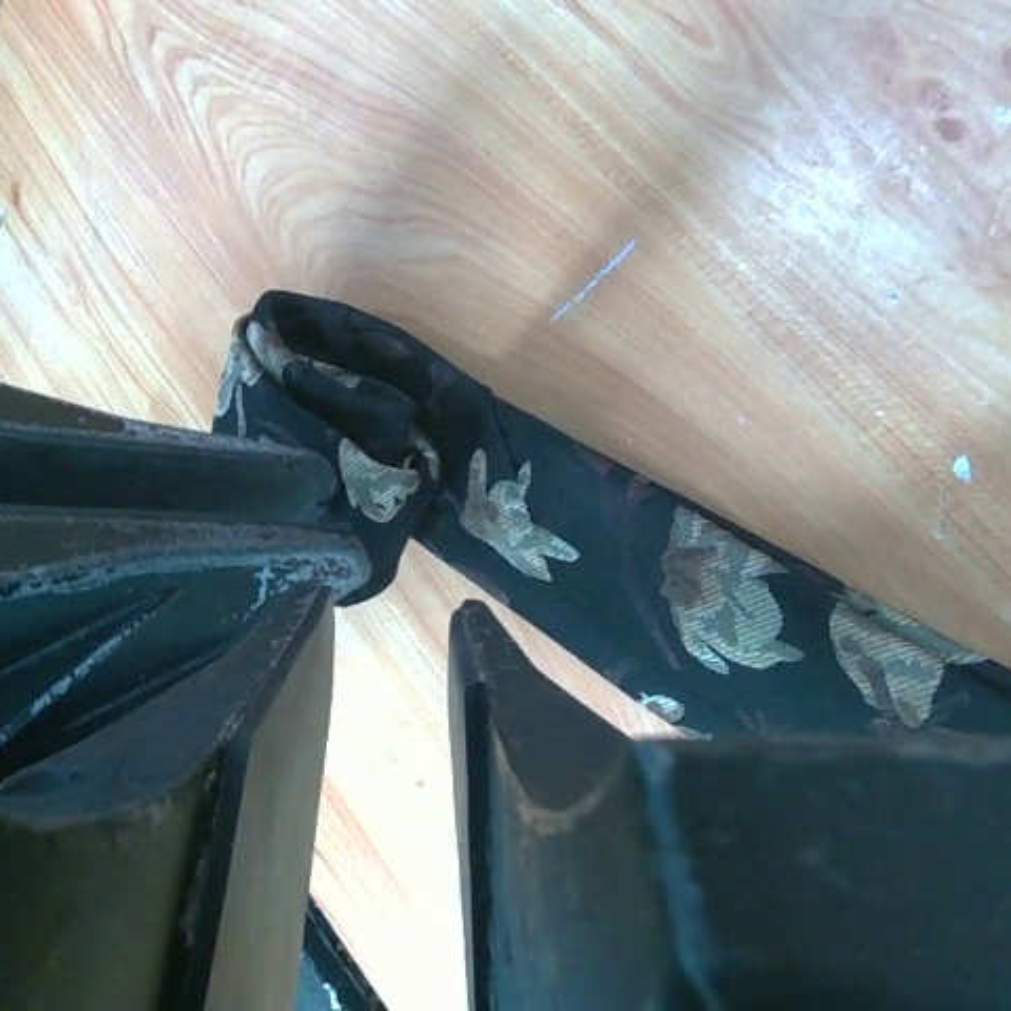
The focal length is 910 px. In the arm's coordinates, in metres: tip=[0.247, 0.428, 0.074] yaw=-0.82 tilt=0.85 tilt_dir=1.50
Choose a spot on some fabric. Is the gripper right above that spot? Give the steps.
Fabric: pixel (750, 647)
Spot straight below the gripper: (531, 536)
Error right in the picture ≈ 0.046 m
Error up in the picture ≈ -0.010 m
Picture right, in the arm's axes = (cos(yaw), sin(yaw)) = (cos(-0.82), sin(-0.82)) = (0.682, -0.731)
Picture up, in the arm's axes = (-sin(yaw), cos(yaw)) = (0.731, 0.682)
Move = error right × picture right + error up × picture up = 0.046 × (0.682, -0.731) + (-0.010) × (0.731, 0.682) = (0.024, -0.040) m
Goal = tip + move = (0.247, 0.428) + (0.024, -0.040) = (0.271, 0.388) m
Length of the move = √(0.024² + (-0.040)²) = 0.047 m
Lined up (within 0.02 m)? 0.047 ≥ 0.02, so no
